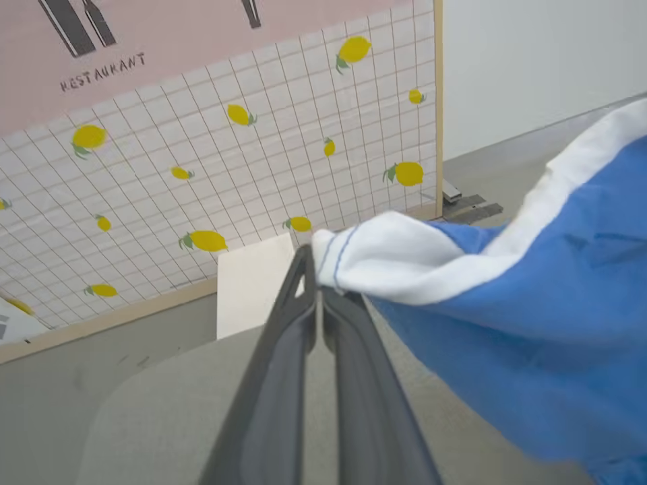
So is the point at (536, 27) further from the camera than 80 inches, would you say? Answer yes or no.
no
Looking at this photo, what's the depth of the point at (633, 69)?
109.3 centimeters
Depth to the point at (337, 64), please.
69.1 centimeters
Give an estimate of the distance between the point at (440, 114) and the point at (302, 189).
39.8 centimeters
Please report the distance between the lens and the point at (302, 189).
86.3 centimeters
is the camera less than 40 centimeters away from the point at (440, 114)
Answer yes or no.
no
